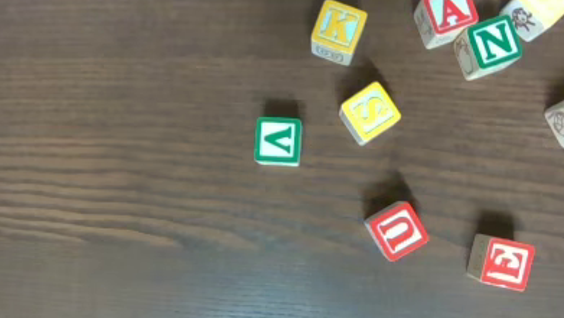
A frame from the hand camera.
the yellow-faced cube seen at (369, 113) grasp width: 34 millimeters
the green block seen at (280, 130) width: 30 millimeters
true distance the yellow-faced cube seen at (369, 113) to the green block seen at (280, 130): 61 millimeters
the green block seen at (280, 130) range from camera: 317 millimeters
